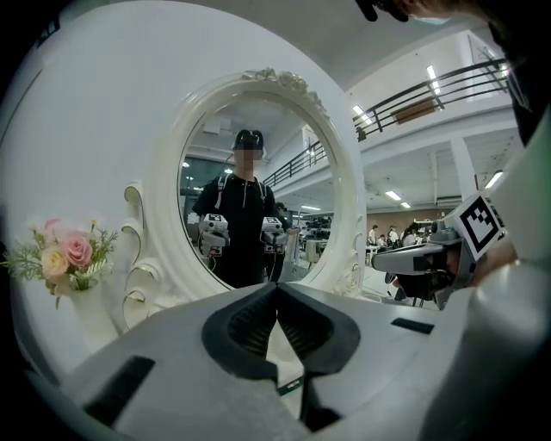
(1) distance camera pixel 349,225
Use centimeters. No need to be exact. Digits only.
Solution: 40
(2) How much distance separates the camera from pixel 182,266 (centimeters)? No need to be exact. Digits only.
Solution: 18
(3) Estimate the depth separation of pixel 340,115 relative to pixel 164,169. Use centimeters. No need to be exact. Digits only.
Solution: 31
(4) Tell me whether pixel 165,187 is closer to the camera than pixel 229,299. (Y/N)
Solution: N.
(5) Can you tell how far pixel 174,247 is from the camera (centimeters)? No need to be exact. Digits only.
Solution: 17
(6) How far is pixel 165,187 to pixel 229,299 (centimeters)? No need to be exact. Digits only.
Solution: 21
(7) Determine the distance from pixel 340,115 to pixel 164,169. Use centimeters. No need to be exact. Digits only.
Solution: 71
